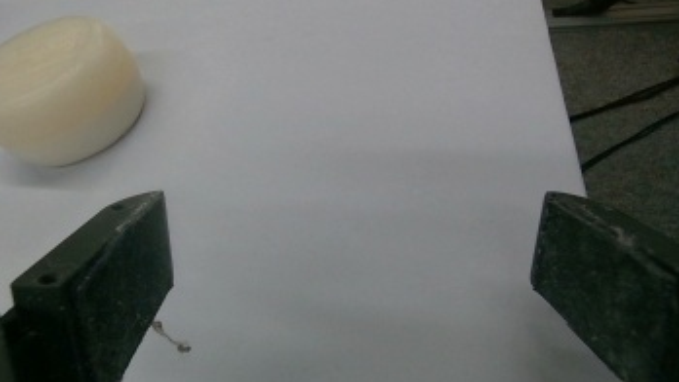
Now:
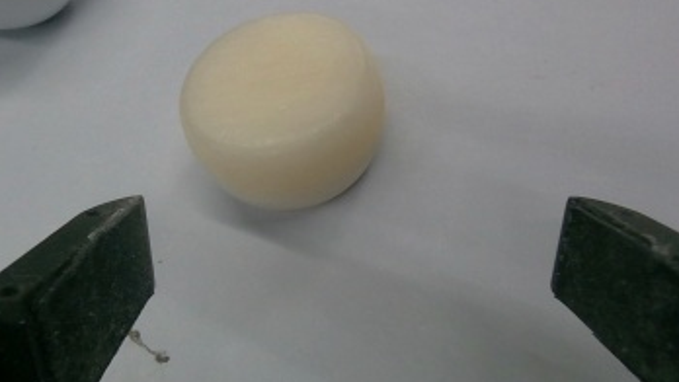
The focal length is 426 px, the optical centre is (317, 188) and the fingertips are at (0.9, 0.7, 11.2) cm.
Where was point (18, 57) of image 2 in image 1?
out of view
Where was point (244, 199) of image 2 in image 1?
[32, 159]
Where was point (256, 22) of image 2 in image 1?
[29, 29]
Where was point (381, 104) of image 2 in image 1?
[128, 67]
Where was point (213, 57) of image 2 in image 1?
out of view
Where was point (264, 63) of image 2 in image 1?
[28, 51]
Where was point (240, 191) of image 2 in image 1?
[24, 150]
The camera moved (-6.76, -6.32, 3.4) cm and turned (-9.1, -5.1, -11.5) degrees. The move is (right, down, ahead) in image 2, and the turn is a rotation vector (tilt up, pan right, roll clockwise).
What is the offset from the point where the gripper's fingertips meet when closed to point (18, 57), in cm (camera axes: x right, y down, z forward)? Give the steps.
In image 1: out of view, so can't triangulate
Estimated depth: about 21.6 cm
Right of the camera: about -15.3 cm
Down from the camera: about -6.7 cm
From the fingertips = (right, down, depth) - fingertips = (-15.3, -6.7, 21.6) - (0.9, 0.7, 11.2) = (-16.2, -7.4, 10.4) cm
Would the fingertips close on that exact spot? no
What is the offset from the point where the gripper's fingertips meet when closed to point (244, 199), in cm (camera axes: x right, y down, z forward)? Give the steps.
In image 1: (32, 159)
Lens distortion: small
Without the rotation = (32, 159) rotated by (9.1, 5.1, 11.5) degrees = (93, 41)
Shift in y = 41 - 199 = -158 px
Pixels from centre = 41 - 188 = -147 px
Depth = (focal length * move down - pixels from centre * move ahead) / shift = (426 * (-6.32) - (-147) * 3.4) / (-158) = (-2692.32 - (-499.8)) / (-158) = -2192.52 / (-158) = 13.9 cm
Right of the camera = (x - centre x) * depth / focal length = (244 - 317) * 13.9 / 426 = -2.4 cm
Down from the camera = (y - centre y) * depth / focal length = (199 - 188) * 13.9 / 426 = 0.4 cm
From the fingertips = (right, down, depth) - fingertips = (-2.4, 0.4, 13.9) - (0.9, 0.7, 11.2) = (-3.3, -0.3, 2.7) cm
Would the fingertips close on that exact spot? no
